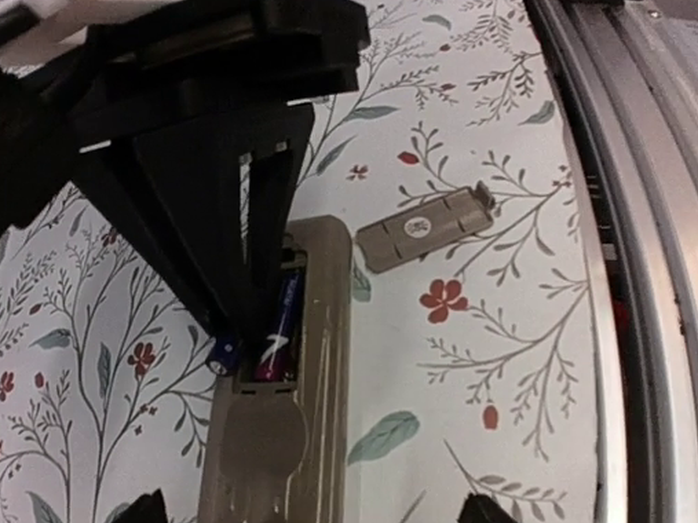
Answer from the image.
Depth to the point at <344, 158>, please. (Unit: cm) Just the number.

23

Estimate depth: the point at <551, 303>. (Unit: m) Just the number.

0.17

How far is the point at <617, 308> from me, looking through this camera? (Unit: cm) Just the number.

16

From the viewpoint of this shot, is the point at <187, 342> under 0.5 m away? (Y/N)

Y

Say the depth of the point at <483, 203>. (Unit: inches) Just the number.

8

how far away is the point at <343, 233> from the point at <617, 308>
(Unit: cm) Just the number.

11

